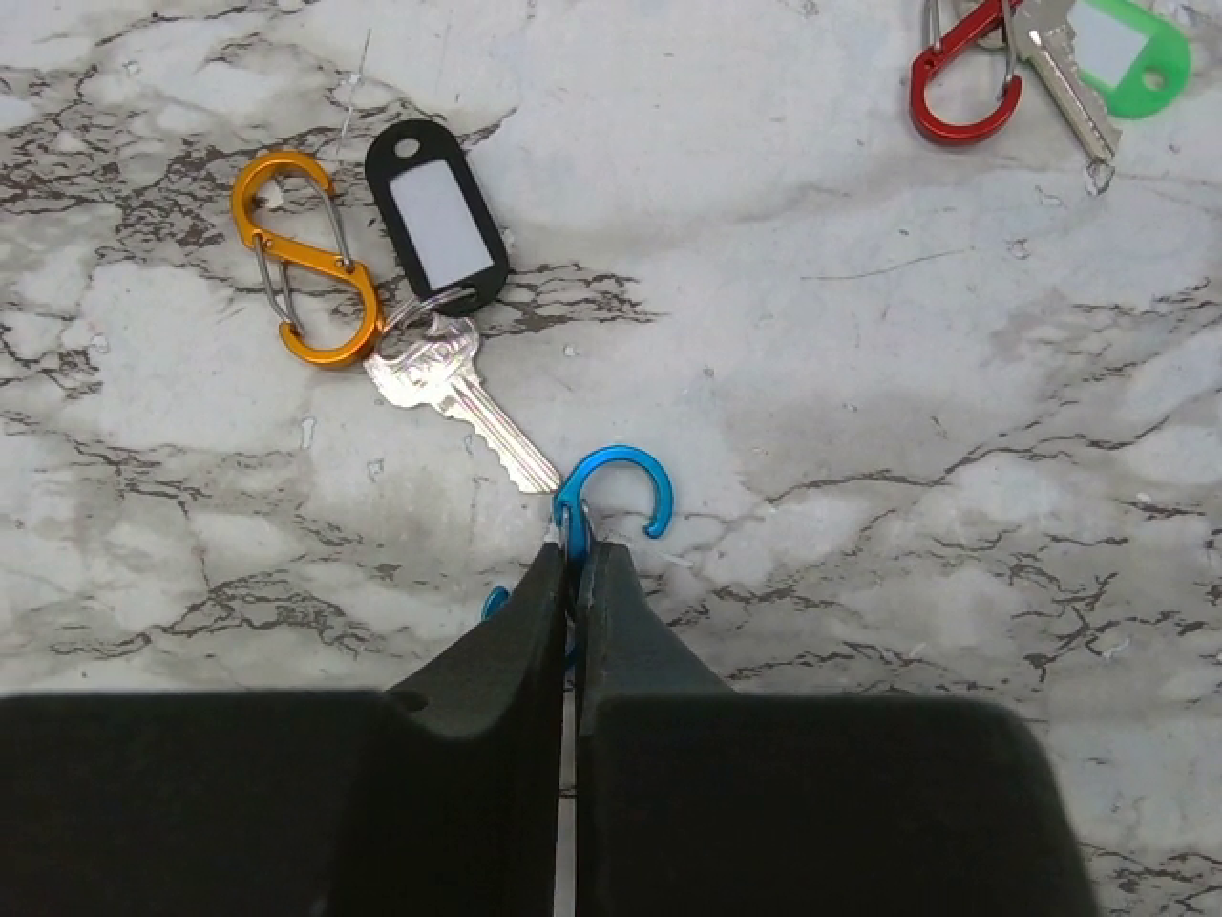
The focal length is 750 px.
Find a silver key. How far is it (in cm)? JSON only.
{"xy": [434, 373], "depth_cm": 16.0}
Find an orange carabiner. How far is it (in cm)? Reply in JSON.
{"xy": [264, 243], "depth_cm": 16.1}
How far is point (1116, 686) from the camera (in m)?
0.148
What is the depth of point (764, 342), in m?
0.160
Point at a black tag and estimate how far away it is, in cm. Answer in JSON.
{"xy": [417, 172], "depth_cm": 16.5}
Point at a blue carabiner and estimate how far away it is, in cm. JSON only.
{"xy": [566, 505], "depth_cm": 15.4}
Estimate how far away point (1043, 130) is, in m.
0.164
